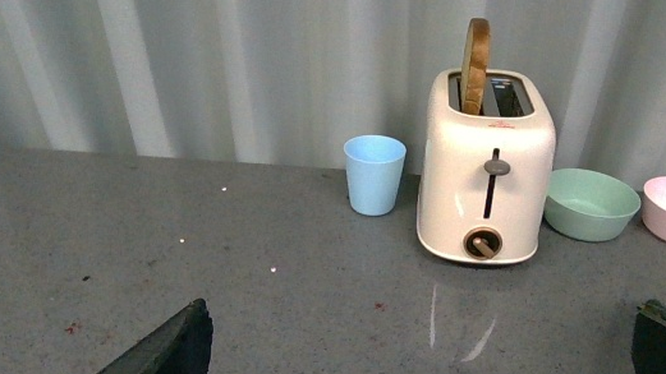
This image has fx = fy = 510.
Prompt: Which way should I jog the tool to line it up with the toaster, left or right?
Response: Right

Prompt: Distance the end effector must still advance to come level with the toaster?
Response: Around 36.1 cm

